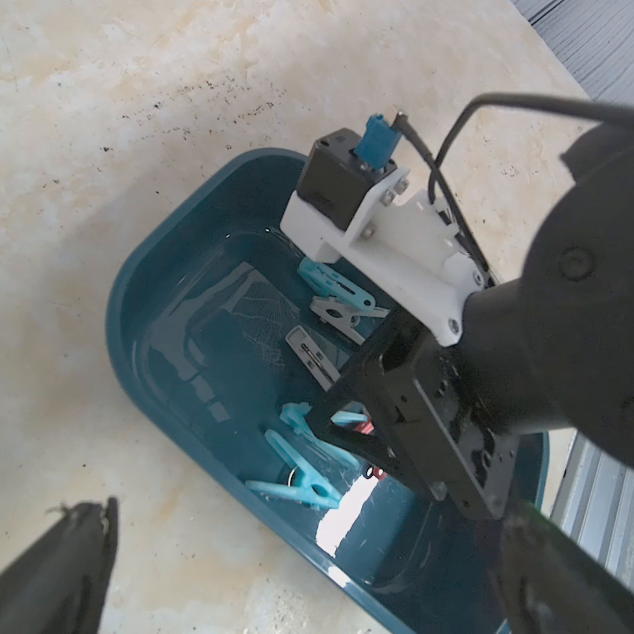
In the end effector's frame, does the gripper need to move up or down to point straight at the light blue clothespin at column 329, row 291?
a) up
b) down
b

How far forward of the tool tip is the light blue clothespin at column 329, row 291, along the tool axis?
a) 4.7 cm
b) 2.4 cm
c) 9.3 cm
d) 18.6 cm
d

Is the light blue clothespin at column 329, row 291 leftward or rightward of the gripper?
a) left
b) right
b

